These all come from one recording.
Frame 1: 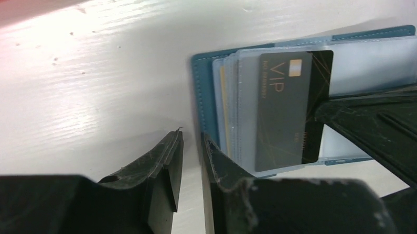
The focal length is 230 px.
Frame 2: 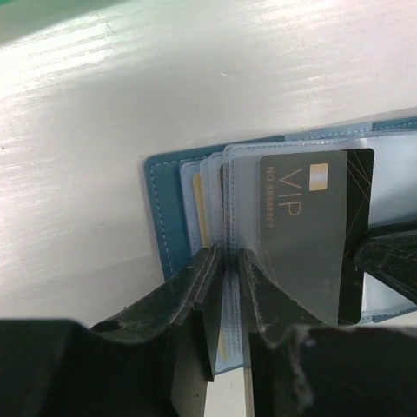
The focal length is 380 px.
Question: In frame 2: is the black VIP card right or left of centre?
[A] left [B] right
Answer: B

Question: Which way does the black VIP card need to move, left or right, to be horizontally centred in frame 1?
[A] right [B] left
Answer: B

